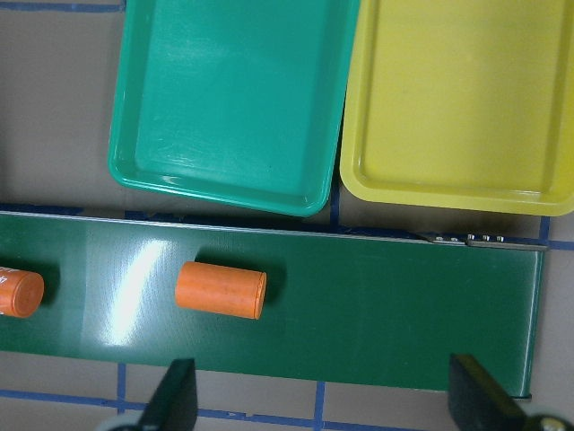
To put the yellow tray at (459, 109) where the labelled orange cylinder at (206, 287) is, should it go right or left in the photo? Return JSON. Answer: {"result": "left"}
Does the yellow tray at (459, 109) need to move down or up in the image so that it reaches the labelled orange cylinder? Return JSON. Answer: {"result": "down"}
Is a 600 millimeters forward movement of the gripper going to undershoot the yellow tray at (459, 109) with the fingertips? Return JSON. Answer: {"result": false}
